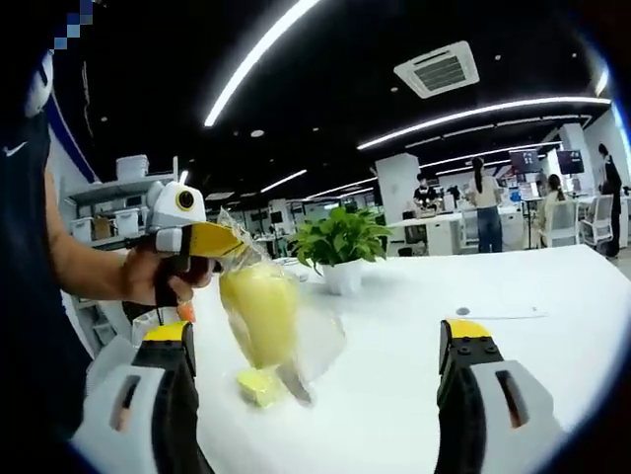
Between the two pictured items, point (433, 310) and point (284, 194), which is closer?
point (433, 310)

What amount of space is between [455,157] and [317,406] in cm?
652.3

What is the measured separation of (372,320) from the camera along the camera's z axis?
20.42 inches

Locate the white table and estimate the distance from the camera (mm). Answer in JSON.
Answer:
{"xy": [394, 395], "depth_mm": 241}

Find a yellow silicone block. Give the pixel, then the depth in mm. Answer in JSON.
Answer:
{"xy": [259, 311], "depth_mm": 108}

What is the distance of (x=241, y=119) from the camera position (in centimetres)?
271.1

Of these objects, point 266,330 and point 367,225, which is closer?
point 266,330

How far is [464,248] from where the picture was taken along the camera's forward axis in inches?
98.85

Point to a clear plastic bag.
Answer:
(301, 331)

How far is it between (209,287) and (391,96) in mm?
3273

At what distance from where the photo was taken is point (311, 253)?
765 millimetres

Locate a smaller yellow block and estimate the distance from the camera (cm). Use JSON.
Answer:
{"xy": [258, 385], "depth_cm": 27.2}

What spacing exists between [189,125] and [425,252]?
4.42 m

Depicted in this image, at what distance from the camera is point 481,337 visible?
6.5 centimetres

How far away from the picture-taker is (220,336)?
0.54 m

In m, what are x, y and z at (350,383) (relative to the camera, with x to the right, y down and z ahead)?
(0.060, 0.270, 0.297)

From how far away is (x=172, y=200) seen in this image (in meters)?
0.20

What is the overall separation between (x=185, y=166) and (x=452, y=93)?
5.10m

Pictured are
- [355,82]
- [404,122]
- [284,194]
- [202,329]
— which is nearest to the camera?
[202,329]

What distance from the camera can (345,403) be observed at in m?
0.25

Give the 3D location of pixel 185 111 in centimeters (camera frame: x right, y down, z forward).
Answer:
(-177.4, -164.6, 203.4)
